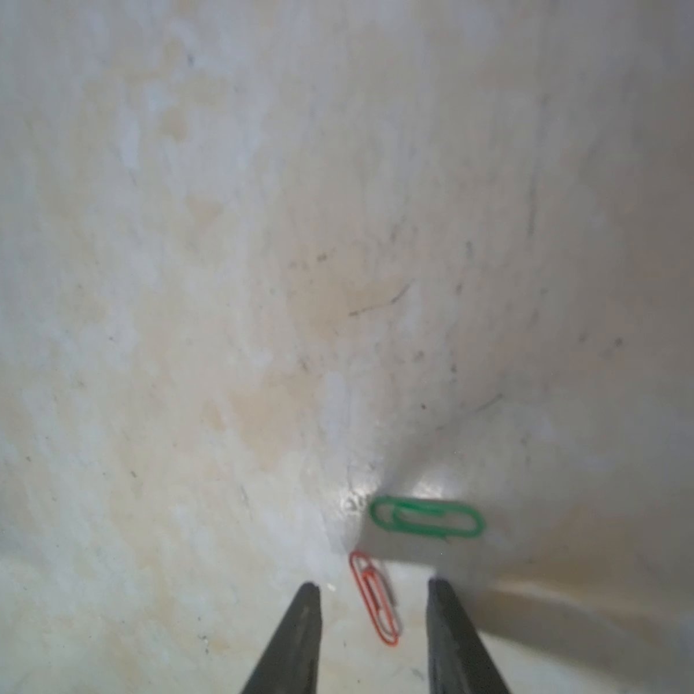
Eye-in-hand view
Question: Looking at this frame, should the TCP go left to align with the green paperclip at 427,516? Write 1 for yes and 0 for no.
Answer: 0

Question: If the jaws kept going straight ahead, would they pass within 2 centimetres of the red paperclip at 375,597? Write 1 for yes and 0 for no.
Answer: 1

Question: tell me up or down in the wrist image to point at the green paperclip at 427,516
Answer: up

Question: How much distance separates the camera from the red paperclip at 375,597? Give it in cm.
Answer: 10.3

